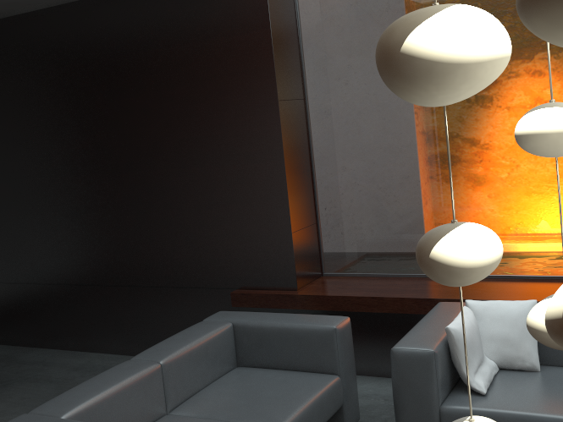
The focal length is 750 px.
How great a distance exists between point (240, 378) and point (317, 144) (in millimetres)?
2100

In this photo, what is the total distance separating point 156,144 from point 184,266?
997 millimetres

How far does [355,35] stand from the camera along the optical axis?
5.51 metres

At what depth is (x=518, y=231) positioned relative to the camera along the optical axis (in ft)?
17.2

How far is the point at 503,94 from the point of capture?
5.13 metres

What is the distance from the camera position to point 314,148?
5798 millimetres

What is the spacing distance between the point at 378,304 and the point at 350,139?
1282mm

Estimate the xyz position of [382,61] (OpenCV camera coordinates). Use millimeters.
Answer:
(92, -137, 690)

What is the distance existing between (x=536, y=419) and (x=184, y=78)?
3.43 meters

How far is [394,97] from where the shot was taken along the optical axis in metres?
5.46

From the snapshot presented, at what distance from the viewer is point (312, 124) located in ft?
18.9

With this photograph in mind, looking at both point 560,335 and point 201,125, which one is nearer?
point 560,335

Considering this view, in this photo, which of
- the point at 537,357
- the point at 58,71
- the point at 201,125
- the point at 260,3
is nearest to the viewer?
the point at 537,357

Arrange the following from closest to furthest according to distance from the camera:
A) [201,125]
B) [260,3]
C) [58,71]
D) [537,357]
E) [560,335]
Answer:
[560,335] → [537,357] → [260,3] → [201,125] → [58,71]

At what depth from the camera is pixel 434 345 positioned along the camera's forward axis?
3833mm

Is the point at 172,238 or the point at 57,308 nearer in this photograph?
the point at 172,238

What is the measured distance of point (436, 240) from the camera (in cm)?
71

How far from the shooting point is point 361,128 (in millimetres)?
5603

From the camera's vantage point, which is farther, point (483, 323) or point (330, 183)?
point (330, 183)

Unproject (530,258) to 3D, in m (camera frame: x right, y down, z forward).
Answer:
(1.67, 0.32, 5.23)

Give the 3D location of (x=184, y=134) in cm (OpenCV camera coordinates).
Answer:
(-74, -59, 573)

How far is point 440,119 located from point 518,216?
2.77ft

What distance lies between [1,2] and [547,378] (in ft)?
15.3
